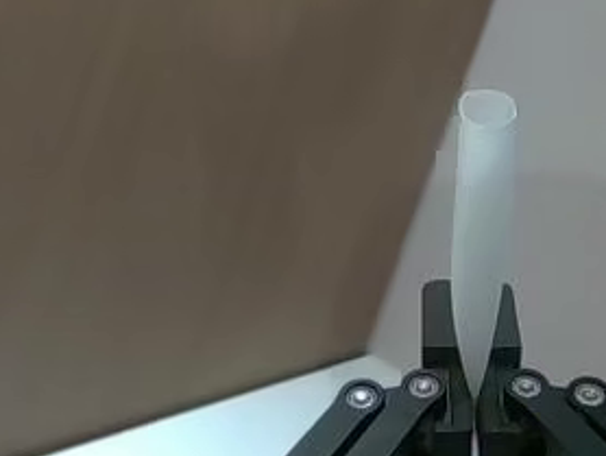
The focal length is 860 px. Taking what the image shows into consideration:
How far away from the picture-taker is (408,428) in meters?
0.149

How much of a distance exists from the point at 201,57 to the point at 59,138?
0.331ft

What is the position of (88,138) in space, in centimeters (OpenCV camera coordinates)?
(-11.5, -5.0, 48.7)

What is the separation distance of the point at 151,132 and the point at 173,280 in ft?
0.409

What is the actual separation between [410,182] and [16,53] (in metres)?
0.468

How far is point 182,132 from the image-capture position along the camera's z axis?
542 millimetres

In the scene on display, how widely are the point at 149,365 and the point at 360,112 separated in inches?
9.78

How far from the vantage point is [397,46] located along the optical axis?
0.695 m

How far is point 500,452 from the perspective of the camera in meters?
0.150

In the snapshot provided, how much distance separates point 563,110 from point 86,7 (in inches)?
18.21

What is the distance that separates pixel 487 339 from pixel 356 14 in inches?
19.86

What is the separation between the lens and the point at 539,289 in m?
0.793

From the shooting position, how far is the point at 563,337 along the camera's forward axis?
78.4 centimetres

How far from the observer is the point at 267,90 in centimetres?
58.9

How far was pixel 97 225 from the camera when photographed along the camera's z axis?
52.4 cm

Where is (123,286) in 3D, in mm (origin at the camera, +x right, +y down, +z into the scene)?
(-110, 35, 569)

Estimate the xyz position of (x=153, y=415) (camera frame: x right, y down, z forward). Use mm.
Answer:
(-104, 132, 660)

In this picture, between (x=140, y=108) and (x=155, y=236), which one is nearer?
(x=140, y=108)

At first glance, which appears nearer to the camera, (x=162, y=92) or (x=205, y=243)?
(x=162, y=92)

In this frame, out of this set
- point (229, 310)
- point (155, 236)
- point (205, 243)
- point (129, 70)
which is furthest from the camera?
point (229, 310)

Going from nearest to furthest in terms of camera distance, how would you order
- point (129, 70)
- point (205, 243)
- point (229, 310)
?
point (129, 70), point (205, 243), point (229, 310)

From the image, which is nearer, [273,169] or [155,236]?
[155,236]

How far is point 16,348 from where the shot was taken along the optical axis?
521 millimetres
